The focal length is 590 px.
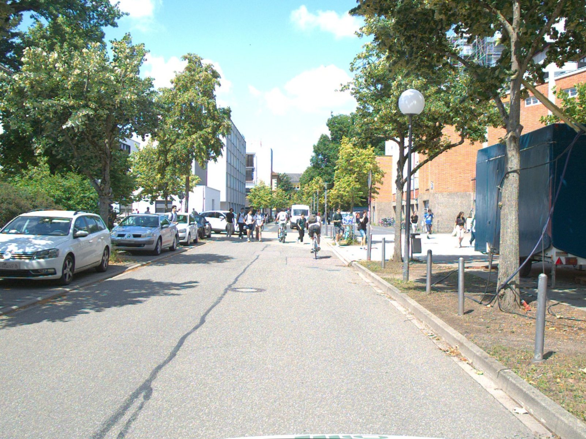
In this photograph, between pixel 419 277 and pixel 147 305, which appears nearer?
pixel 147 305

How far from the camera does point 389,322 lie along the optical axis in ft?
28.2

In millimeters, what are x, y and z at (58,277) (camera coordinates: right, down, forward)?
(-4703, 1117, 11990)

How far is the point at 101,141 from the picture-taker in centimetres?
1794

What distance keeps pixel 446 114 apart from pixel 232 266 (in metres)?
7.74

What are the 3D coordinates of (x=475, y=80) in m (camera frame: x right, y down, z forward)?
(3.04, -2.20, 9.74)

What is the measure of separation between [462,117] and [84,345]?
41.2ft

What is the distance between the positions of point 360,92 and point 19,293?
1100 centimetres

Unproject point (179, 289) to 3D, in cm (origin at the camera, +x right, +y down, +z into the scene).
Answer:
(-233, 137, 1223)

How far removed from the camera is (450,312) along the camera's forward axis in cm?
859

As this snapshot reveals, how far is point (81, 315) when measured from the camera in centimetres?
911

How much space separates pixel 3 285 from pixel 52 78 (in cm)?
647

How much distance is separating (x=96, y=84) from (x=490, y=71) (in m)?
10.8

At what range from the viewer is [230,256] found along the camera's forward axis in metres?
21.7

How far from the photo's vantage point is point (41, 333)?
7867 mm

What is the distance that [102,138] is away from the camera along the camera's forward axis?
17.0 m

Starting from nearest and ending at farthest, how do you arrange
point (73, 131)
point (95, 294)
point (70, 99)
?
1. point (95, 294)
2. point (70, 99)
3. point (73, 131)

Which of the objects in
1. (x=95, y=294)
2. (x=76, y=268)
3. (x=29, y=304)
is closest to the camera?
(x=29, y=304)

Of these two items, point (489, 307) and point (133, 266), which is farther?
point (133, 266)

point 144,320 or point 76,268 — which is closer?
point 144,320

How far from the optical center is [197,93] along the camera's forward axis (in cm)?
3113

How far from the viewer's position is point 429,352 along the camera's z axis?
22.6 feet

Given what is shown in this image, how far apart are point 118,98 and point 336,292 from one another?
827 cm
